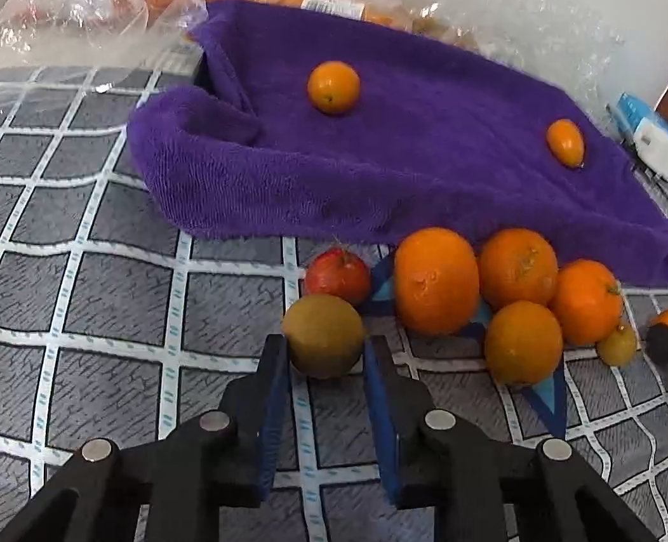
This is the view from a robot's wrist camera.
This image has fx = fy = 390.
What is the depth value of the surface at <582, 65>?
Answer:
Estimated at 36.4 centimeters.
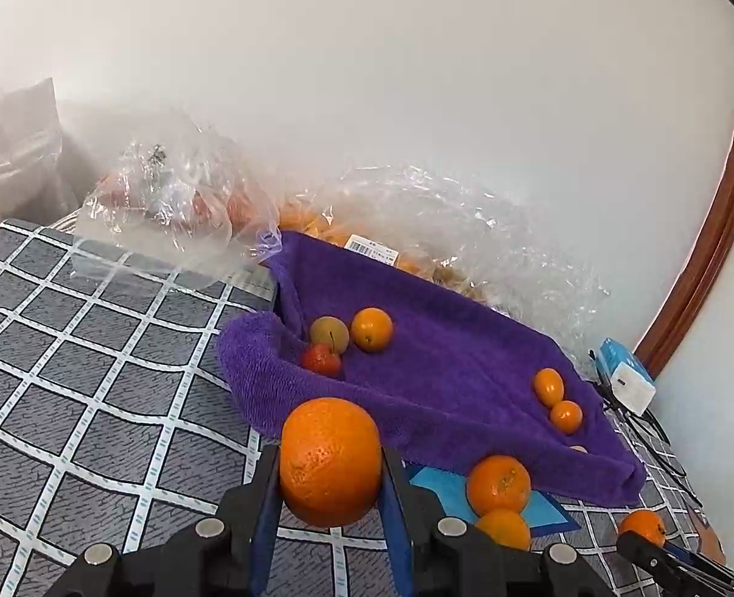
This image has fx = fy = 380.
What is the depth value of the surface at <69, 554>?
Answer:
Estimated at 7.6 centimeters.
